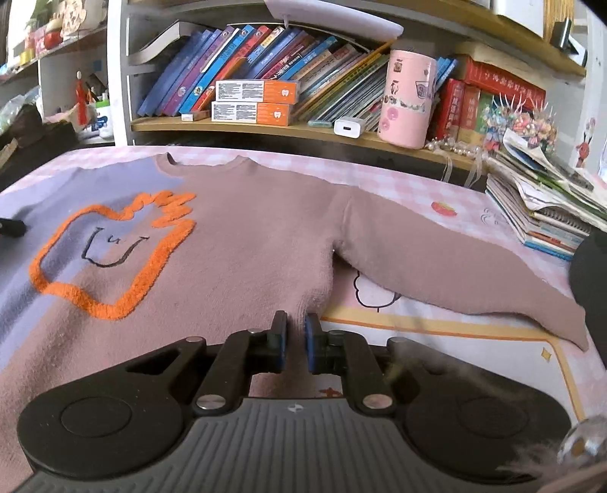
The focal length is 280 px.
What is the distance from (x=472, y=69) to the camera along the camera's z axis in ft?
1.236

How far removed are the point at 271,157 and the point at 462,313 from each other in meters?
0.353

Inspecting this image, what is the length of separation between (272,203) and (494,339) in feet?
0.718

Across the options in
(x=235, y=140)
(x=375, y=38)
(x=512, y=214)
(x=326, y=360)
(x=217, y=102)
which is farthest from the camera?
(x=235, y=140)

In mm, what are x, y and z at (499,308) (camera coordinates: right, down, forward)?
(163, 44, 179)

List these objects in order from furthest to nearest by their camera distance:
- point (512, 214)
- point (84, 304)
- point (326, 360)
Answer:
point (512, 214) → point (84, 304) → point (326, 360)

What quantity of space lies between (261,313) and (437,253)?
16.4cm

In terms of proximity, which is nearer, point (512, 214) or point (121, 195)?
point (121, 195)

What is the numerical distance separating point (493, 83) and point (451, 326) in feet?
1.682

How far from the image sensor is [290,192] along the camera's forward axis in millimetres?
265

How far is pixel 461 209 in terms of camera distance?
0.343m

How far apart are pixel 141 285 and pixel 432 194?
14.91 inches

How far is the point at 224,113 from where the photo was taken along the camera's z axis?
45.6 cm

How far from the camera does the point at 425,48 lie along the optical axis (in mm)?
418

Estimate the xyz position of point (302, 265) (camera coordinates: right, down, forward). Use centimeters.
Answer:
(0.5, 0.8, 18.1)

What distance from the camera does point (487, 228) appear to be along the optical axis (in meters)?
0.307

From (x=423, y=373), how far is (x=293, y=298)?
3.98 inches

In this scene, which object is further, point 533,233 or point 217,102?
point 217,102

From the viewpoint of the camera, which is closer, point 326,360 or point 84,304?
point 326,360

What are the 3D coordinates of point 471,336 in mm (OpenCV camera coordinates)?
(129, 61, 170)

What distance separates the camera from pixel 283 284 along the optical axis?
6.70 inches

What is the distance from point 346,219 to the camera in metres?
0.222

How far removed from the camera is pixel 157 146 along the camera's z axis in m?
0.468
